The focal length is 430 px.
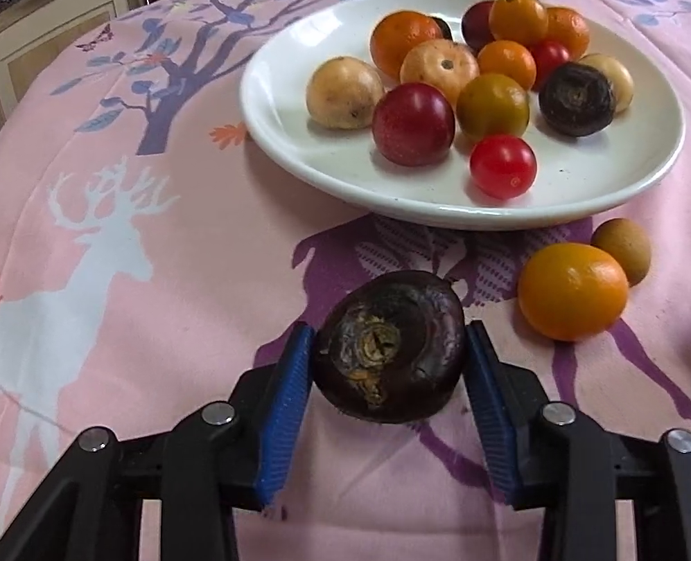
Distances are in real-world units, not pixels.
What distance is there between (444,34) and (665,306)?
0.22 metres

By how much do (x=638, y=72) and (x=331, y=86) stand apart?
19.4 cm

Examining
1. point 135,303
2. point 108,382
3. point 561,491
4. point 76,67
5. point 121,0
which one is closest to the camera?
point 561,491

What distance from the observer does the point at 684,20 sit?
0.933 ft

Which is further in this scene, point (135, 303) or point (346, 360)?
point (135, 303)

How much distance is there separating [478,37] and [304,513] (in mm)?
281

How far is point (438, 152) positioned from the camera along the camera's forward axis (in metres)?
0.18

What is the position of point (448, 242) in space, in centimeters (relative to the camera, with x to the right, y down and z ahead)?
(4.4, -1.6, 17.8)

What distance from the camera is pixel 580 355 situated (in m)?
0.14

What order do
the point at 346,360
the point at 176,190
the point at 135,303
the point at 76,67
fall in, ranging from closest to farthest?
the point at 346,360 < the point at 135,303 < the point at 176,190 < the point at 76,67

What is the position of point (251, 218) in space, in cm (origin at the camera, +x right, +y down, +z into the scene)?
(-4.6, -2.9, 20.2)

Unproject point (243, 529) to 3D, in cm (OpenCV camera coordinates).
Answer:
(-3.6, 8.4, 12.3)

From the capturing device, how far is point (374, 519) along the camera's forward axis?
12.1 centimetres

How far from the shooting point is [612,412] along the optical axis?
125 millimetres

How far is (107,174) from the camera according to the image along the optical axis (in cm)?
23.8

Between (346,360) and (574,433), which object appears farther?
(346,360)

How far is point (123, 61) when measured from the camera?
1.197ft

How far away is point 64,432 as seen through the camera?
0.14m

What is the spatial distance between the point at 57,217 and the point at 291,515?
21.8 centimetres

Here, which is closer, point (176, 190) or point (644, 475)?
point (644, 475)

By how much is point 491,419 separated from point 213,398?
10.5 cm

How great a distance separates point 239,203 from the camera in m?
0.21

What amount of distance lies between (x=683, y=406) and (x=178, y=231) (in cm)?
23.6
